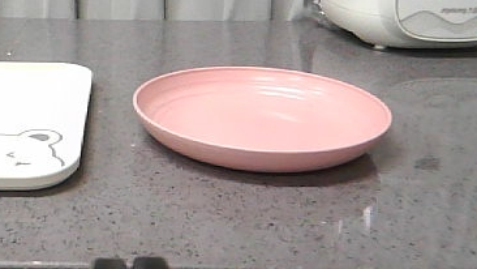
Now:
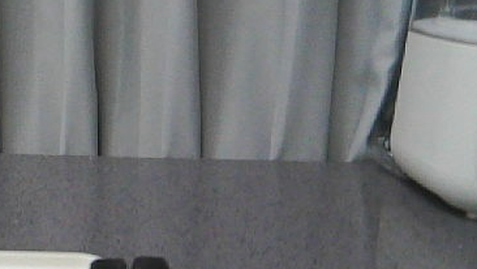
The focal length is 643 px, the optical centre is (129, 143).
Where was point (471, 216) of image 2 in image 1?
[378, 47]
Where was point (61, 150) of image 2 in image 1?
[44, 15]
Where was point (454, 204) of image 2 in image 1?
[364, 38]
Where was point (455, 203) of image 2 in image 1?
[365, 36]
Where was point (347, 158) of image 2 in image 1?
[287, 17]
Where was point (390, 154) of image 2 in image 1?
[321, 11]
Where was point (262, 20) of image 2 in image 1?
out of view
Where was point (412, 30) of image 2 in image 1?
out of view
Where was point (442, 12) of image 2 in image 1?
out of view
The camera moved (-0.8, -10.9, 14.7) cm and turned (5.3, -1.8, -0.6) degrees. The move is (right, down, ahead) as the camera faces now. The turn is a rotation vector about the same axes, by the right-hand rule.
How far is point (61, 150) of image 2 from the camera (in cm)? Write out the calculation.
Same point in image 1: (44, 15)
Lens distortion: small
Without the rotation = (44, 15) rotated by (-5.3, 1.8, 0.6) degrees = (67, 75)
Disparity in y = 75 − 150 = -75 px
Pixels from centre = 75 − 143 = -68 px
Depth = (focal length × move down − pixels from centre × move ahead) ÷ disparity = (643 × (-10.9) − (-68) × 14.7) ÷ (-75) = (-7008.7 − (-999.6)) ÷ (-75) = -6009.1 ÷ (-75) = 80.1 cm
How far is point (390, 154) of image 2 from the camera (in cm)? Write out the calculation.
Same point in image 1: (321, 11)
Lens distortion: small
Without the rotation = (321, 11) rotated by (-5.3, 1.8, 0.6) degrees = (341, 73)
Disparity in y = 73 − 154 = -81 px
Pixels from centre = 73 − 143 = -70 px
Depth = (focal length × move down − pixels from centre × move ahead) ÷ disparity = (643 × (-10.9) − (-70) × 14.7) ÷ (-81) = (-7008.7 − (-1029)) ÷ (-81) = -5979.7 ÷ (-81) = 73.8 cm
